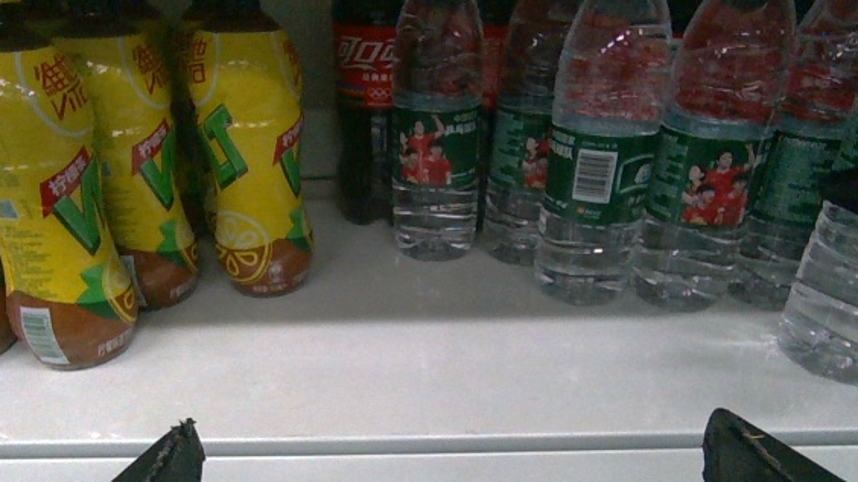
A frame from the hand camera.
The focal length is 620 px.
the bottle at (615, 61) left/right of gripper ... right
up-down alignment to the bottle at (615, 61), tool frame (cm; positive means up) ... 2.0
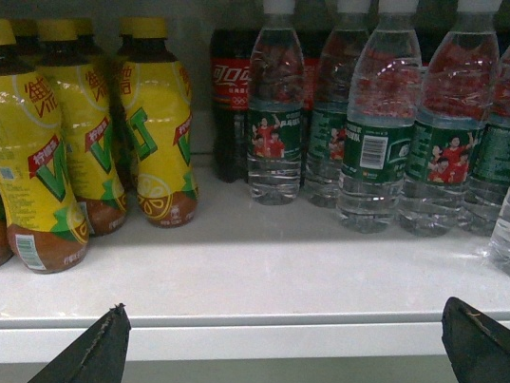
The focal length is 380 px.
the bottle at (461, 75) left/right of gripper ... right
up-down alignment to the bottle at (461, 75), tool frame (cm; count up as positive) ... 2.6
